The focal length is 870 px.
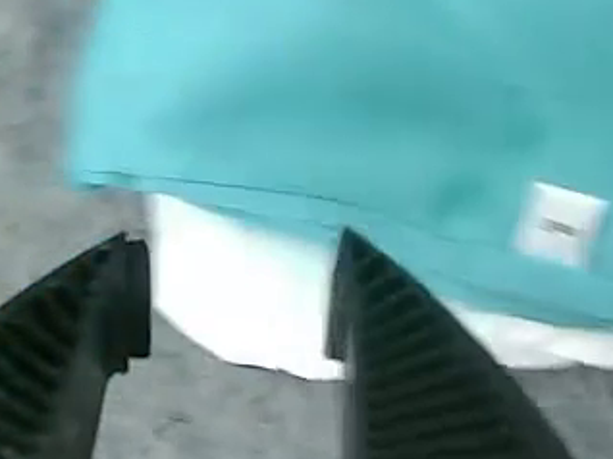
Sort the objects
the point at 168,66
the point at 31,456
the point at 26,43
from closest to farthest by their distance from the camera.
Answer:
the point at 31,456, the point at 168,66, the point at 26,43

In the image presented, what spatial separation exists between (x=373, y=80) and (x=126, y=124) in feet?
0.183

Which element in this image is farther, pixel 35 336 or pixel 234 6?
pixel 234 6

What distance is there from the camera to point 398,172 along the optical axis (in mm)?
199

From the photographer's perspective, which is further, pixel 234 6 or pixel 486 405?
pixel 234 6

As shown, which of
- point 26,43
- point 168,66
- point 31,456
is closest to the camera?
point 31,456

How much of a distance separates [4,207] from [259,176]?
0.310 feet

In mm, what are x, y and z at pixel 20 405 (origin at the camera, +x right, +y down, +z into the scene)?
(-32, 20, 97)

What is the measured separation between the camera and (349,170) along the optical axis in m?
0.195

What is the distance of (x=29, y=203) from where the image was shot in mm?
246

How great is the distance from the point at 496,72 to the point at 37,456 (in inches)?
5.90

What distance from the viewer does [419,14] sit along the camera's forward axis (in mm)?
204

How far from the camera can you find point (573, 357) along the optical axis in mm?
228

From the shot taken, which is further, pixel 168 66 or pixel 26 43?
pixel 26 43

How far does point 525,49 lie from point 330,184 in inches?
2.29

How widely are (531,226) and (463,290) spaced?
2.1 centimetres

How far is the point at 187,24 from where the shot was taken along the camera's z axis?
191 mm

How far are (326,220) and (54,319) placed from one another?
0.299 feet

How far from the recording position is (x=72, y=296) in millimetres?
117

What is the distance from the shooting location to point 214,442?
25.3cm

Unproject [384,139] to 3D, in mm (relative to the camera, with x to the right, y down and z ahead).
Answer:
(17, -20, 198)

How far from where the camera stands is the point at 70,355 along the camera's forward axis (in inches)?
4.20

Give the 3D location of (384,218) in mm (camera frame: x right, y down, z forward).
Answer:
(17, -2, 198)
